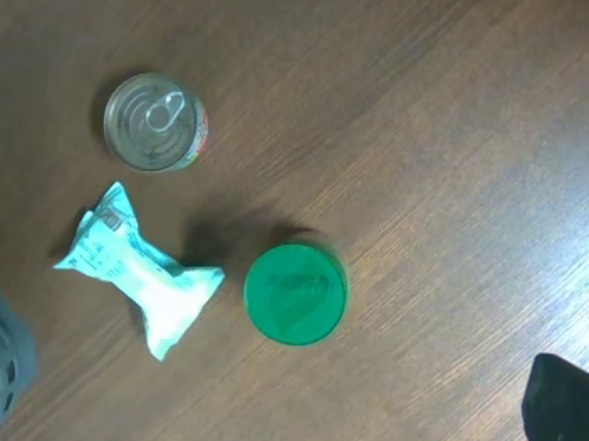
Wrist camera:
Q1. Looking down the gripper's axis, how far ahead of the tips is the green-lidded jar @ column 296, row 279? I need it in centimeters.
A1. 22 cm

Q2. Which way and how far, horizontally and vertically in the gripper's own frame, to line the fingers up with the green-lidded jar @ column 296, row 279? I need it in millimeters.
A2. 27 mm right; 128 mm down

